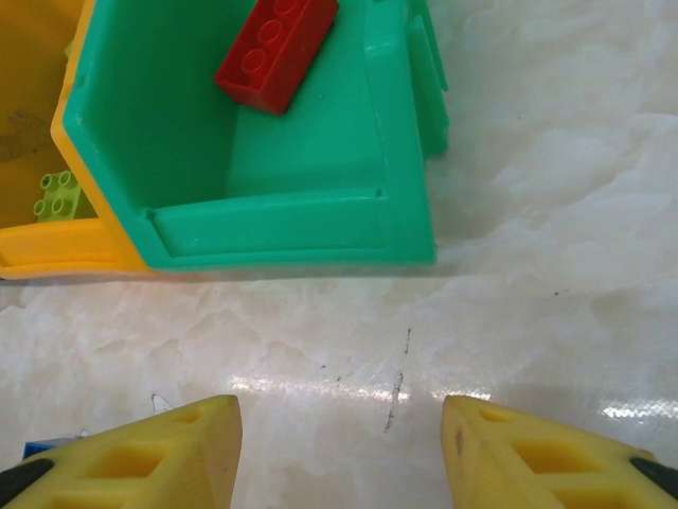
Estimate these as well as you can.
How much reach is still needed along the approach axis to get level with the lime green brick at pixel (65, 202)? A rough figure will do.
0.15 meters

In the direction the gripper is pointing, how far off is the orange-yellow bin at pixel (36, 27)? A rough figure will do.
0.21 meters

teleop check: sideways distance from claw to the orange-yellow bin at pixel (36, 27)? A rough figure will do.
0.18 meters to the left

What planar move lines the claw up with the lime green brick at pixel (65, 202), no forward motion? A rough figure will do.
0.15 meters to the left; 0.00 meters up

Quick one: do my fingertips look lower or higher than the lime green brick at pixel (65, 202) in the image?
lower

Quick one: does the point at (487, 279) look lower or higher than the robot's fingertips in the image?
higher

